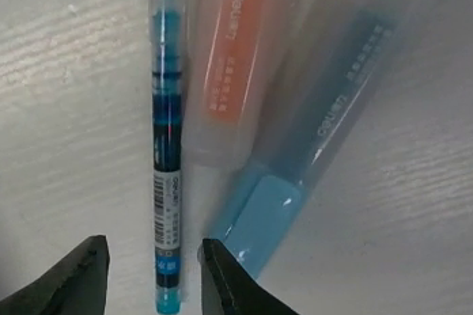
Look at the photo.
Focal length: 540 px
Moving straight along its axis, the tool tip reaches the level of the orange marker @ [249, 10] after 0.056 m.
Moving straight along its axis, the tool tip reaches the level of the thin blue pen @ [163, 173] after 0.038 m.
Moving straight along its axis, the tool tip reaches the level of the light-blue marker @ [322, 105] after 0.043 m.
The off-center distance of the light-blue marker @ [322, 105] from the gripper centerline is 0.052 m right.
